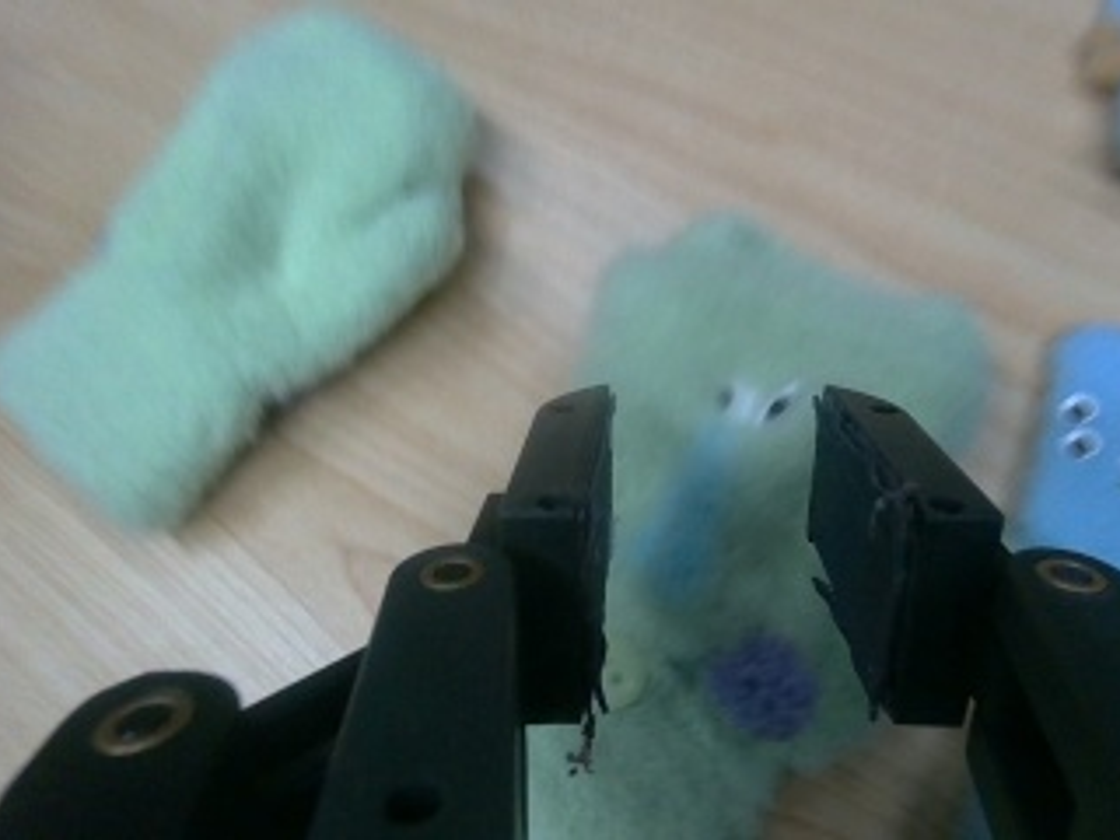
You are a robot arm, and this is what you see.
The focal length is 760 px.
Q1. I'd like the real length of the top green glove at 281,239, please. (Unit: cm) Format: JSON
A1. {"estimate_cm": 10.8}

